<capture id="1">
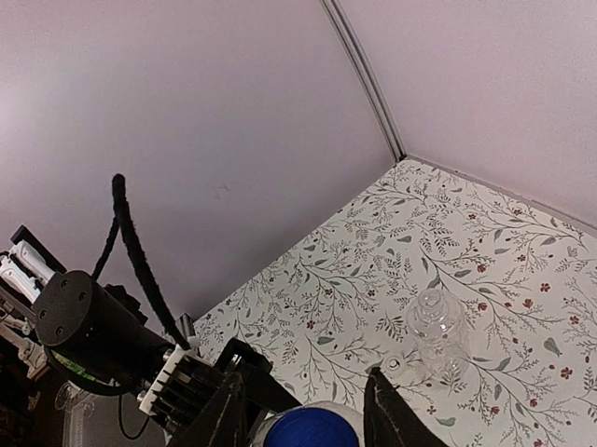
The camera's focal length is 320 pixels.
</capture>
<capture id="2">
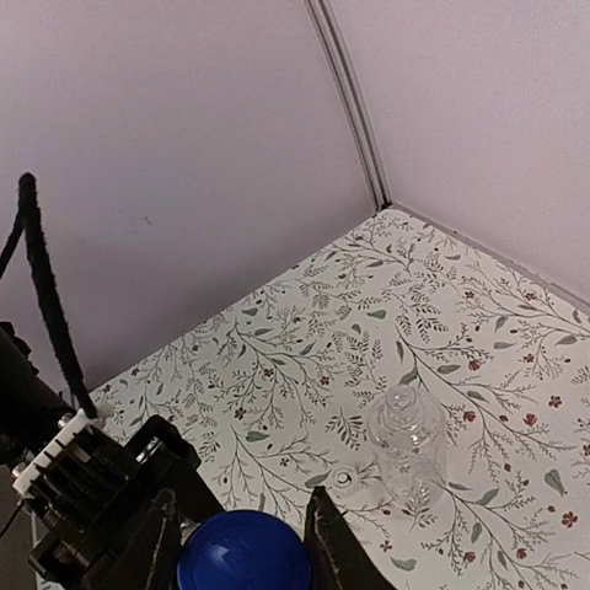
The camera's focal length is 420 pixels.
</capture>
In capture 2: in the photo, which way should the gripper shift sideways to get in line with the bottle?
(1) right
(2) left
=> (1)
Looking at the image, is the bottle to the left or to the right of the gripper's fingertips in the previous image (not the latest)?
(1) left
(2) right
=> (2)
